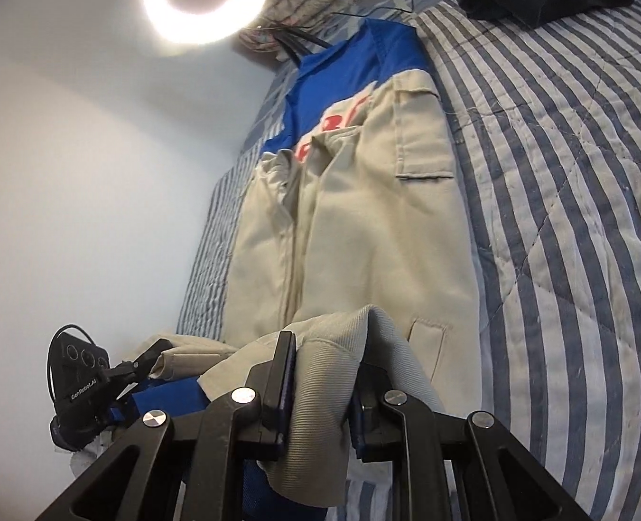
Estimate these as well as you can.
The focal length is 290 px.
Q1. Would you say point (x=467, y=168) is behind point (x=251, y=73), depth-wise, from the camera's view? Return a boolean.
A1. False

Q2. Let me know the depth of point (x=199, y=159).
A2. About 78 cm.

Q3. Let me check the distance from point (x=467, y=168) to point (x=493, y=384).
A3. About 16 cm.

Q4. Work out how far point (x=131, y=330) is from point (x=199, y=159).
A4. About 53 cm.

